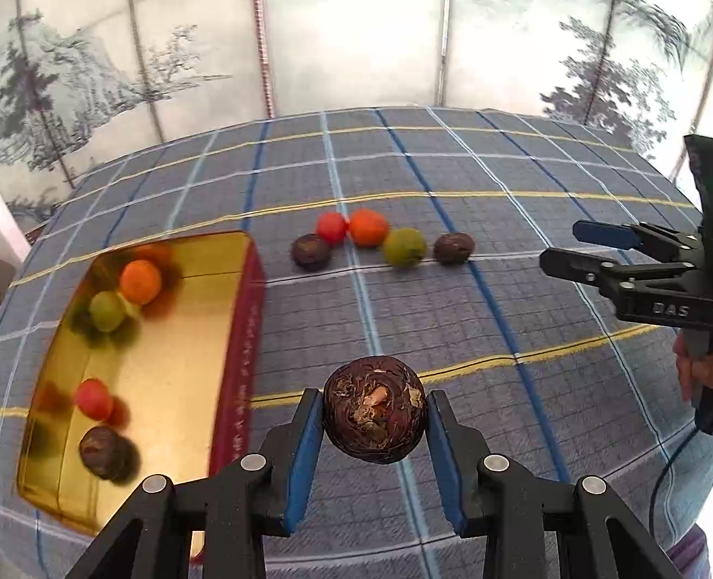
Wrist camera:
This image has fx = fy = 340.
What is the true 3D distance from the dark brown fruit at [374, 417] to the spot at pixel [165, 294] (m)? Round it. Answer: 0.26 m
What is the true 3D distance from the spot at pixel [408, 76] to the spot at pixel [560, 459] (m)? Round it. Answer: 0.97 m
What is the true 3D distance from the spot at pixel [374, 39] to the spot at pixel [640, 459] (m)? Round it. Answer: 1.00 m
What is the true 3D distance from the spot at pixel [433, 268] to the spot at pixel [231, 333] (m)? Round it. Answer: 0.18 m
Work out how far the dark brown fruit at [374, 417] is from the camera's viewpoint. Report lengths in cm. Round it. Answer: 10 cm
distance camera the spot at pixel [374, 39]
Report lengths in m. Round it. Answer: 0.73 m
